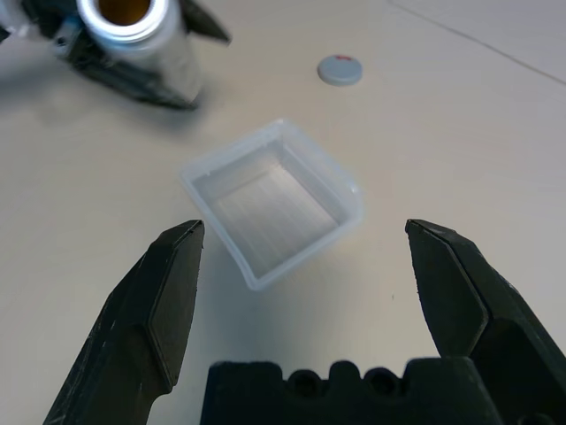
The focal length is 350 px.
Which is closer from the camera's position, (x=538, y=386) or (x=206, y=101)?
(x=538, y=386)

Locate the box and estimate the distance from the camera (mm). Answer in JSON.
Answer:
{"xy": [275, 200], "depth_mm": 294}

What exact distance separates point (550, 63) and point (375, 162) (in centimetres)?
27.6

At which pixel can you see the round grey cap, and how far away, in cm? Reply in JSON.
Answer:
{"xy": [340, 69], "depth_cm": 39.3}

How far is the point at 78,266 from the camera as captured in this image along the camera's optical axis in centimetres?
25.8

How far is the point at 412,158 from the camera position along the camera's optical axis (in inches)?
12.49

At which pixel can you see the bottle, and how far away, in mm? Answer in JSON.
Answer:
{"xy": [141, 31], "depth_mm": 203}

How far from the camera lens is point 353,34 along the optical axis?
453 millimetres

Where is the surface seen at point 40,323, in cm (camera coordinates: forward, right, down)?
(23.2, -16.0, 7.4)

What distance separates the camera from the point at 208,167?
0.987 feet

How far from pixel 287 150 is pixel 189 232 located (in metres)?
0.218

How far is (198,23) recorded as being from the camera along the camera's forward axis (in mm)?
258

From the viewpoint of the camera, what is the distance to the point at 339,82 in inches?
15.04

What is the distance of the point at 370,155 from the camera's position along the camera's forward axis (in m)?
0.321

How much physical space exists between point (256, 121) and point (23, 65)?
30.7cm

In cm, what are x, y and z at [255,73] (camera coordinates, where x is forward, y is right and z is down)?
(40.0, -2.6, -16.0)

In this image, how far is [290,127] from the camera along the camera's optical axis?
0.310 meters

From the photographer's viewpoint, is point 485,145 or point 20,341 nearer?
point 20,341

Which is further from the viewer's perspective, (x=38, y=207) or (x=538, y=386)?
(x=38, y=207)

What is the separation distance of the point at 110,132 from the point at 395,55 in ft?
1.104
